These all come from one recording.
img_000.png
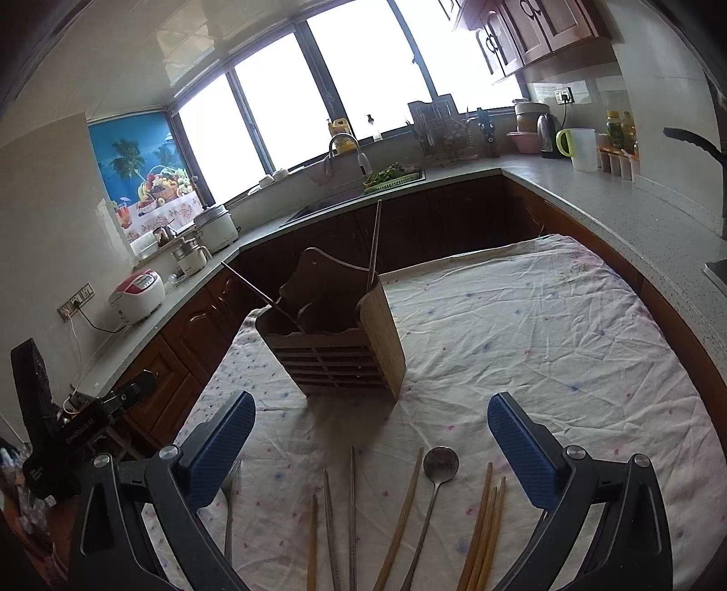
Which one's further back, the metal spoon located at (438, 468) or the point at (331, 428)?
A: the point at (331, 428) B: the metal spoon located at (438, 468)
A
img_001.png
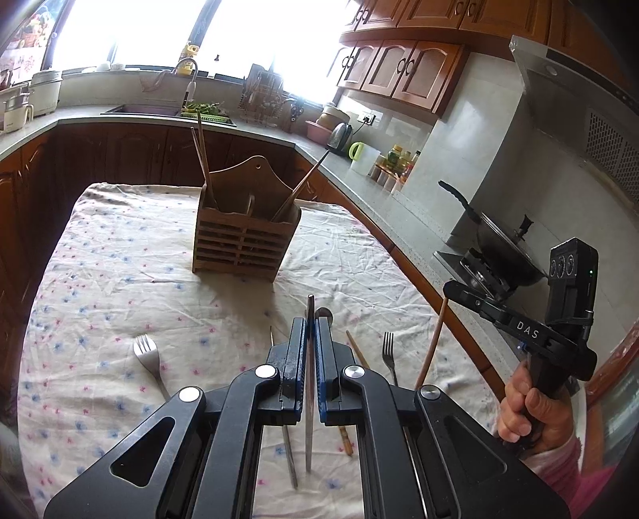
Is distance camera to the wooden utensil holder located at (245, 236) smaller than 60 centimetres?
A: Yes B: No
A
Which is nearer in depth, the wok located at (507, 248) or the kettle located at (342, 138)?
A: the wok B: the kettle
A
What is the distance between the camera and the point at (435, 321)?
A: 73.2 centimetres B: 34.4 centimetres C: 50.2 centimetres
C
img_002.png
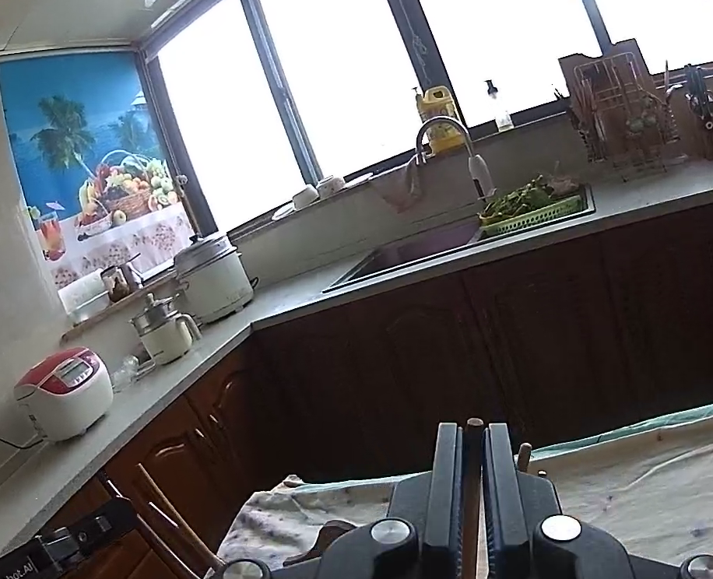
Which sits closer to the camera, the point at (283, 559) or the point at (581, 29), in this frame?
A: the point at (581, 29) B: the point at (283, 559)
B
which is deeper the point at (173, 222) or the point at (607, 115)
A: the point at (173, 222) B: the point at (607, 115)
A
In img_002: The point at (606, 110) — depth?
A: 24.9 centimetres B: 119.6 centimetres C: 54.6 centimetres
B
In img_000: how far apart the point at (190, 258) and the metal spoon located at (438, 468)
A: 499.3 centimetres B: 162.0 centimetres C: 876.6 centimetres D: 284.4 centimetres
B
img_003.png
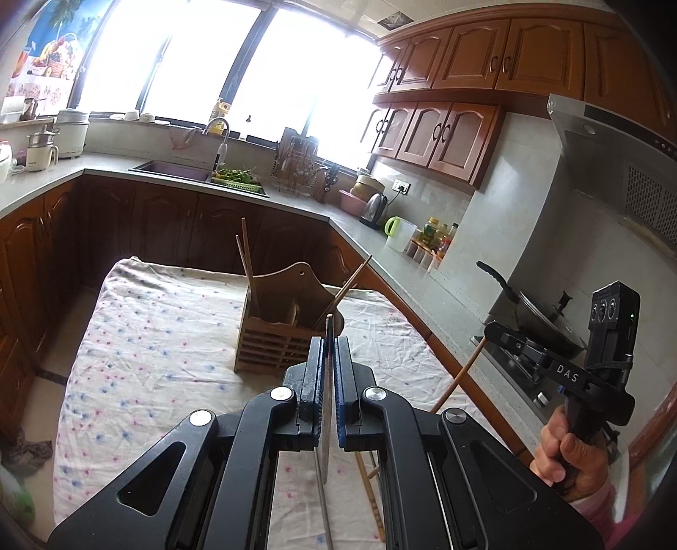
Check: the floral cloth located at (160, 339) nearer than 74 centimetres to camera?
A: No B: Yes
B
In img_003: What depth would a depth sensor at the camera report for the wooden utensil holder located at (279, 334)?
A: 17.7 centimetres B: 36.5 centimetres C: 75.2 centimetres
B
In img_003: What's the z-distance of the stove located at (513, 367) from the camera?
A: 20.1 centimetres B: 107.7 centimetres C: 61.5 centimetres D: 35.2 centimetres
C
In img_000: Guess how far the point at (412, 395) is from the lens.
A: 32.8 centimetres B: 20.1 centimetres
A
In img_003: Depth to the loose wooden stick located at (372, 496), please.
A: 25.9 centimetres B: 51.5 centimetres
A
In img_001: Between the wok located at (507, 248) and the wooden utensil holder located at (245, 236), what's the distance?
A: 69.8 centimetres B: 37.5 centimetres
A
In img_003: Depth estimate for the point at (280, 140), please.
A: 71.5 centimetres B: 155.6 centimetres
B
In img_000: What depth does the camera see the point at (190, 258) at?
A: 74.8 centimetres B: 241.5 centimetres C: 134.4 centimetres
C
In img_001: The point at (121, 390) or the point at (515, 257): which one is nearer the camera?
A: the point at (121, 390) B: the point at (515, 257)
A
